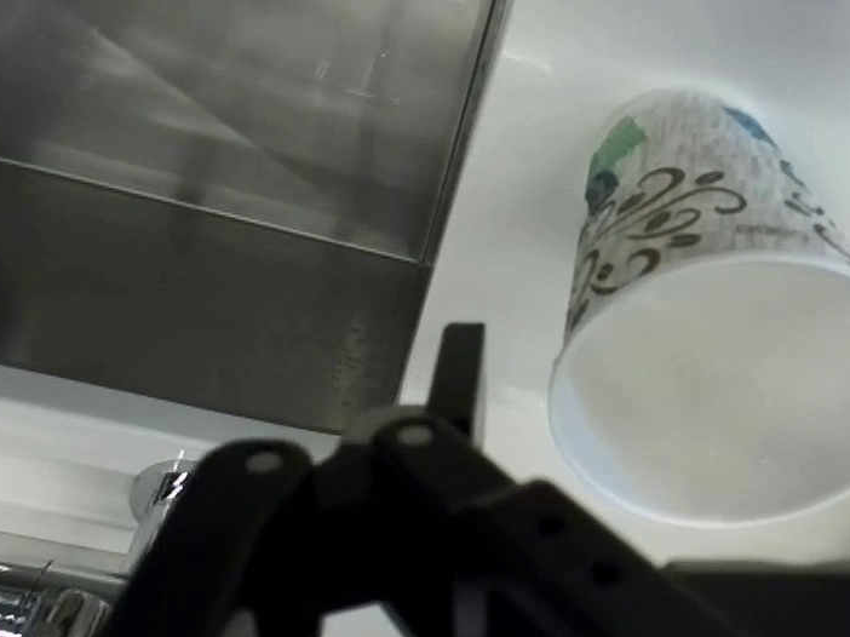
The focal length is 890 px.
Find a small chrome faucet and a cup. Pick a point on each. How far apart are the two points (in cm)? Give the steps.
Small chrome faucet: at (45, 602), depth ≈ 21.1 cm
Cup: at (723, 451), depth ≈ 22.6 cm
Gap across the image ≈ 16.8 cm
Depth gap = 22.6 − 21.1 = 1.5 cm
Straight-line distance = √(gap across the image² + depth gap²) = √(16.8² + 1.5²) = 16.9 cm
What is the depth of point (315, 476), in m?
0.12
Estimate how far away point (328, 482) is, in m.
0.12
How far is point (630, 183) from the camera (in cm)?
23.1
